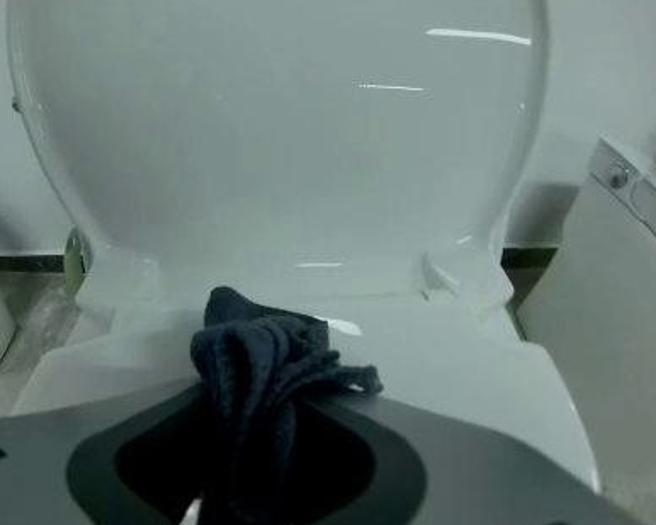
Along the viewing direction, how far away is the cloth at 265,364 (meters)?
Roughly 0.088 meters from the viewpoint.
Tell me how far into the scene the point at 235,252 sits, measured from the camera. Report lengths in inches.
6.8 inches from the camera.
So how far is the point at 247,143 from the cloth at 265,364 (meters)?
Estimated: 0.119 meters.
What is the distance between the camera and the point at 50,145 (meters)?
The depth is 0.093 meters.
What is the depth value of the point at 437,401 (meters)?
0.145 meters.
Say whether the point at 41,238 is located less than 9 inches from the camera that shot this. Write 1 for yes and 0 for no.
0
